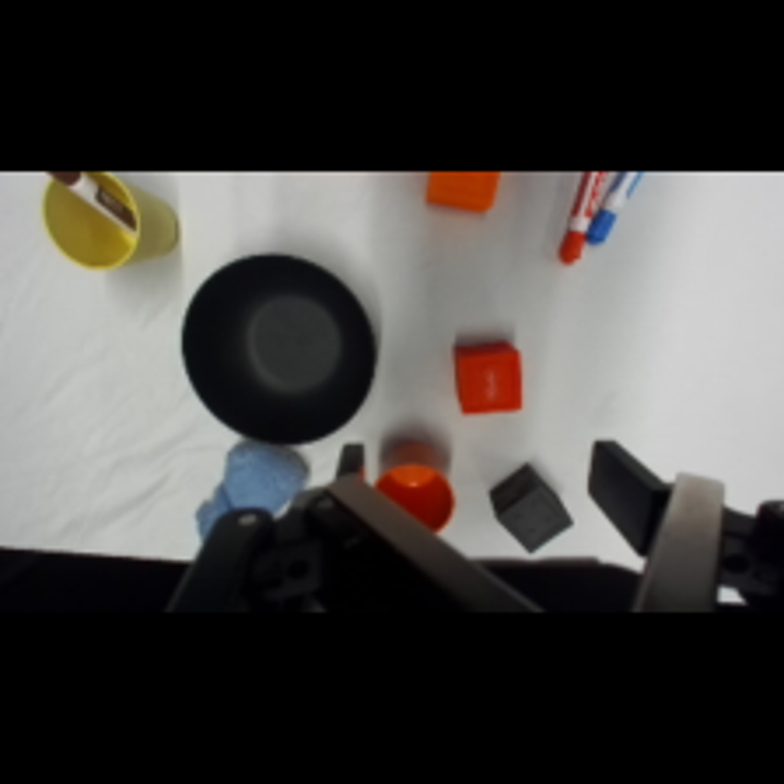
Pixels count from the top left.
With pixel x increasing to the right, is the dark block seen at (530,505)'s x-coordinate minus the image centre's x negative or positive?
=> positive
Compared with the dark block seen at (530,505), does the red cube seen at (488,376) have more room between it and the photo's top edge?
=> no
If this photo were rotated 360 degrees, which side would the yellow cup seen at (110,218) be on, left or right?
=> left
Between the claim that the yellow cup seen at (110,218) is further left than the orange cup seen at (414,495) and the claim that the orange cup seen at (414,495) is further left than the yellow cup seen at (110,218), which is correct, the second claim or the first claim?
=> the first claim
